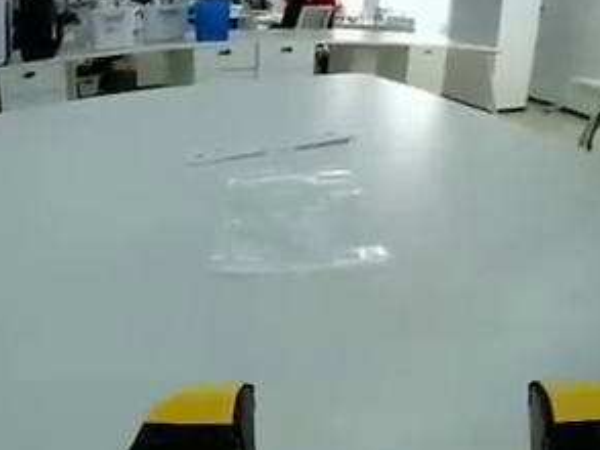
1. camera distance: point (62, 62) less than point (164, 305)? Answer yes or no.
no
2. camera distance: point (62, 144) less than point (265, 273)? Answer yes or no.
no
3. camera distance: point (109, 185) less than point (302, 68)? Answer yes or no.
yes
4. Tell me how far into the scene point (439, 209) sits, measured from the camera. (in inches) Round it. Tell me briefly.
Somewhere near 20 inches.
5. In three-dimensional space, how far apart are point (62, 62) and point (164, 305) in inches? Round it. Tell me briefly.
~91 inches
